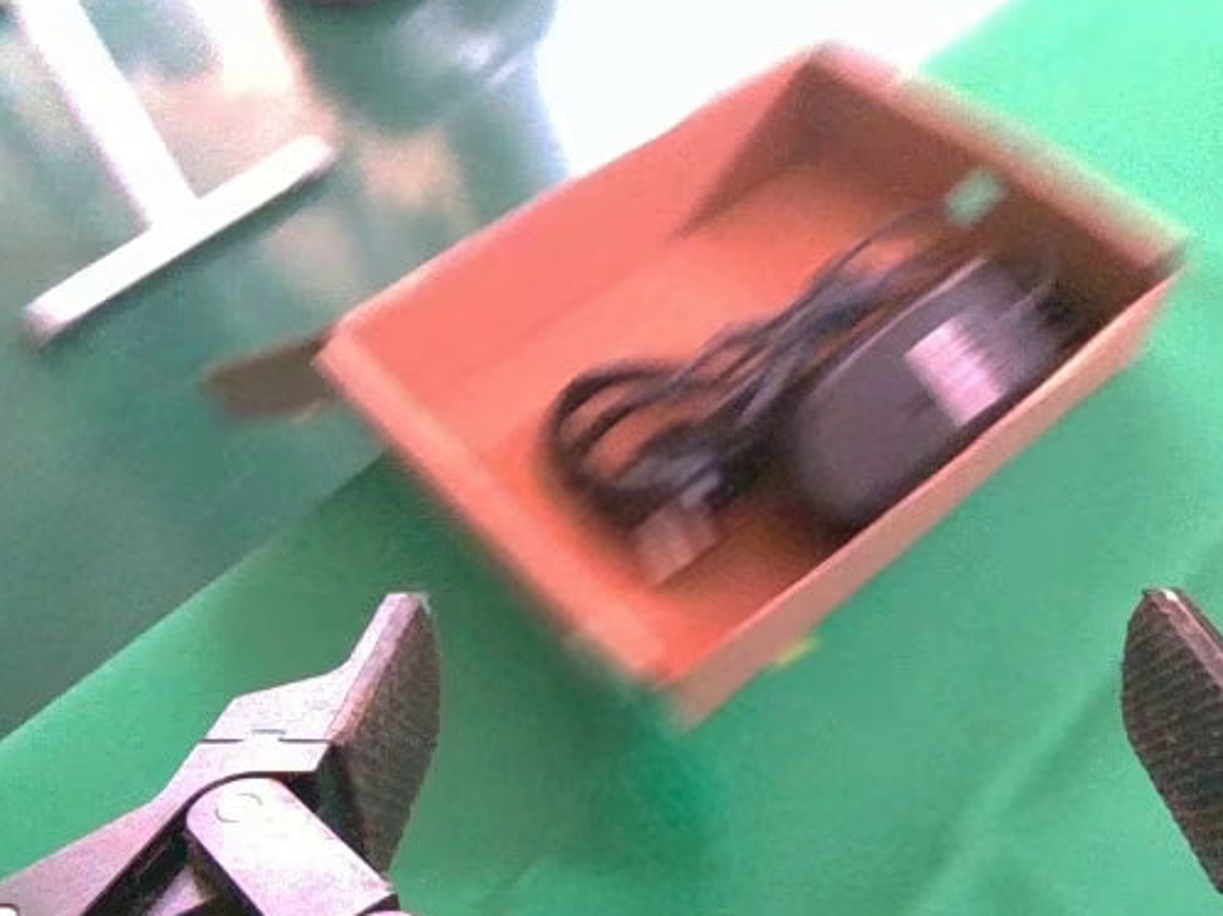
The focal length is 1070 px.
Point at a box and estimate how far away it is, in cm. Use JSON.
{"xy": [674, 246], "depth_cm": 43.6}
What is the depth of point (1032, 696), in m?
0.34
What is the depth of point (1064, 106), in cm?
47.5
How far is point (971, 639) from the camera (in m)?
0.35
